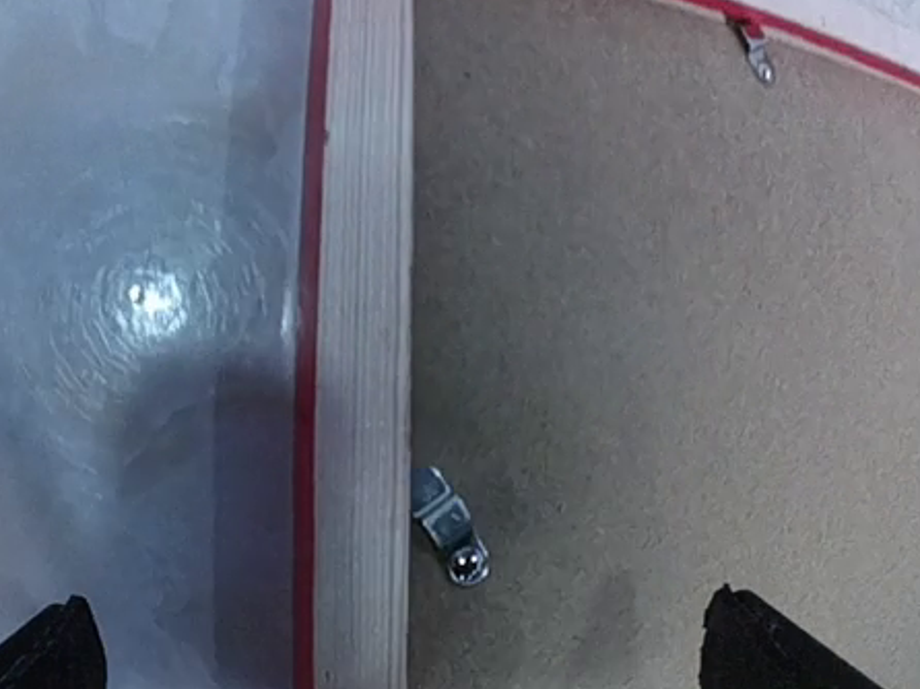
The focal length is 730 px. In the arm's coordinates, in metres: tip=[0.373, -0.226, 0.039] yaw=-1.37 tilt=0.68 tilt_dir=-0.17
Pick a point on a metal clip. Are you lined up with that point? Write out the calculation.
Metal clip: at (440, 512)
Going straight down, the gripper lands at: (376, 626)
Gap right in the image ≈ 0.014 m
Gap up in the image ≈ 0.017 m
Image right, in the arm's axes = (cos(yaw), sin(yaw)) = (cos(-1.37), sin(-1.37)) = (0.199, -0.980)
Image up, in the arm's axes = (-sin(yaw), cos(yaw)) = (0.980, 0.199)
Move = gap right × image right + gap up × image up = 0.014 × (0.199, -0.980) + 0.017 × (0.980, 0.199) = (0.019, -0.010) m
Goal = tip + move = (0.373, -0.226) + (0.019, -0.010) = (0.392, -0.236) m
Distance to move = √(0.019² + (-0.010)²) = 0.021 m
Lined up (within 0.02 m)? 0.021 ≥ 0.02, so no
